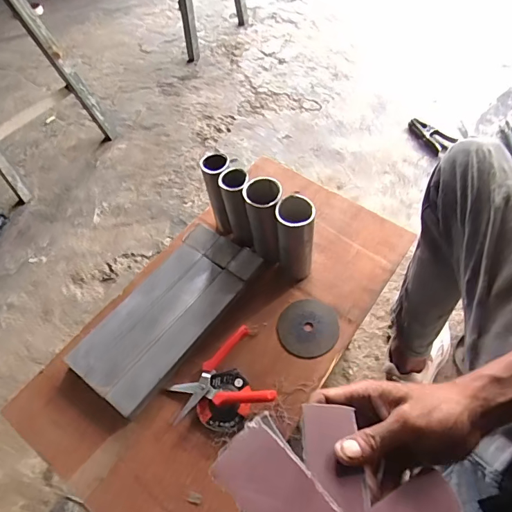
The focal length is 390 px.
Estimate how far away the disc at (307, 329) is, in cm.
65.5
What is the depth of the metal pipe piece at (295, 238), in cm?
66.6
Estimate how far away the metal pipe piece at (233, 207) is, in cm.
70.2
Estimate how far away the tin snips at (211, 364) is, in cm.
60.3
